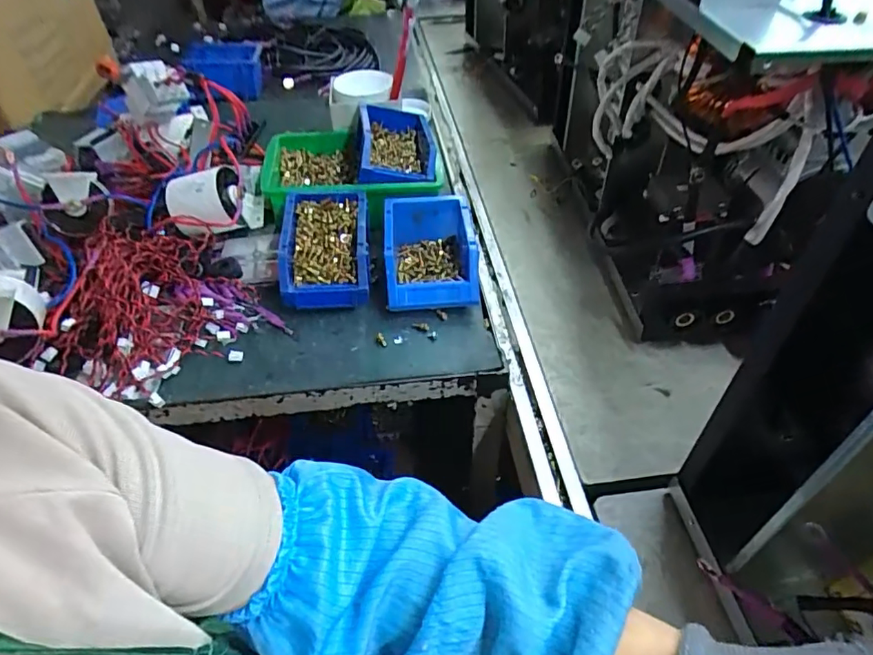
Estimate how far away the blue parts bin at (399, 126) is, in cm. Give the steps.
Edges: (358, 143), (435, 143)
Actual span: about 11.3 cm
Apparent span = 435 - 358 = 77 px
Focal length: about 530 px
Distance = focal length * actual span / apparent span = 530 * 11.3 / 77 = 77.8 cm
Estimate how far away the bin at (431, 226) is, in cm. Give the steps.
Edges: (430, 196), (430, 309)
Actual span: about 14.5 cm
Apparent span = 309 - 196 = 113 px
Distance = focal length * actual span / apparent span = 530 * 14.5 / 113 = 68.0 cm
